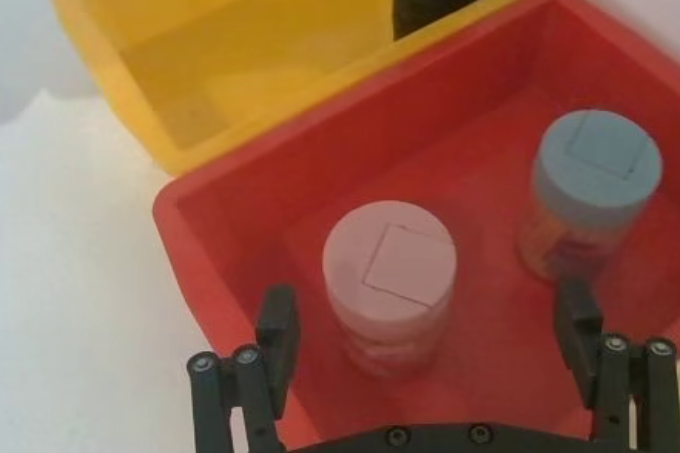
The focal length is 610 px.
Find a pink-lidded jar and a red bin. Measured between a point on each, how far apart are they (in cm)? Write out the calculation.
Pink-lidded jar: at (387, 276), depth ≈ 21.6 cm
Red bin: at (489, 347), depth ≈ 28.3 cm
Gap in the image plane ≈ 6.3 cm
Depth gap = 28.3 - 21.6 = 6.7 cm
Straight-line distance = √(gap in the image plane² + depth gap²) = √(6.3² + 6.7²) = 9.2 cm
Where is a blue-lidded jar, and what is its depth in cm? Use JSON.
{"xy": [599, 185], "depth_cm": 23.6}
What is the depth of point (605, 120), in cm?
25.1
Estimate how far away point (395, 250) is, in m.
0.22
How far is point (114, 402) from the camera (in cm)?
27.7
